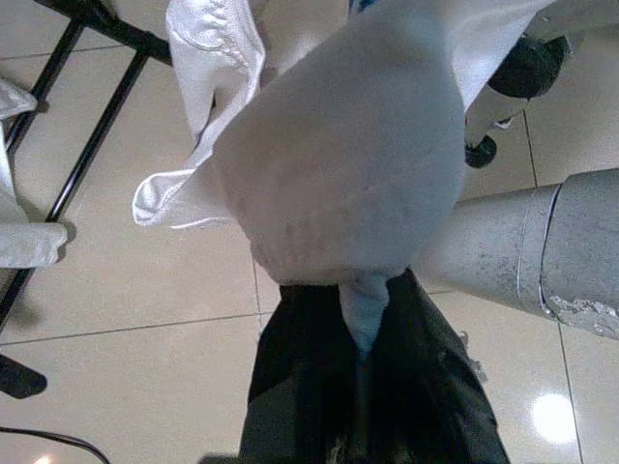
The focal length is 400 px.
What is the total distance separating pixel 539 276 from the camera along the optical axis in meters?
0.20

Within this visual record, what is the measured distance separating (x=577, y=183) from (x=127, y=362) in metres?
0.77

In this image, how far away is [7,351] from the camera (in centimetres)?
71.6

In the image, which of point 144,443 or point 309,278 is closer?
point 309,278

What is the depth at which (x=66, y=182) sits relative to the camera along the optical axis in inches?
29.04

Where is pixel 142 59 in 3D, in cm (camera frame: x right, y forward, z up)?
(-32.1, 73.7, 32.9)

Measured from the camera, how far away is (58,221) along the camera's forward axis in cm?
73.8

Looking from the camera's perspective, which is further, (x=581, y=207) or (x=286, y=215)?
(x=581, y=207)

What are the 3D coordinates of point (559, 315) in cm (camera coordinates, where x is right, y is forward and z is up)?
(12.9, 20.0, -4.3)

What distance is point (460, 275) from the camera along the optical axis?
0.839ft

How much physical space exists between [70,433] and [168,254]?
372mm

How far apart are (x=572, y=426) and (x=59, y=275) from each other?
1025 millimetres

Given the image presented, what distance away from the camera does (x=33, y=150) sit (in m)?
0.74

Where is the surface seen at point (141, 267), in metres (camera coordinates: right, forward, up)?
(-0.324, 0.742, -0.067)

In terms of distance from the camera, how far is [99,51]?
0.75 meters

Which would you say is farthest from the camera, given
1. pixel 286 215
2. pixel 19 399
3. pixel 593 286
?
pixel 19 399

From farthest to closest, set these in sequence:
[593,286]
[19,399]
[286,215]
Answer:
[19,399] > [593,286] > [286,215]

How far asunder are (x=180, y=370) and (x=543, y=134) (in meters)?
0.85

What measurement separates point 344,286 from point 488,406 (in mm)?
30

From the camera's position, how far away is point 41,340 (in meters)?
0.72

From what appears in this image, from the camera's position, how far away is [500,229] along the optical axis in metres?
0.23

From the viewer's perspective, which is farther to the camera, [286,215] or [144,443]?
[144,443]

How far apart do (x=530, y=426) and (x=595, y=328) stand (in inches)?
27.94
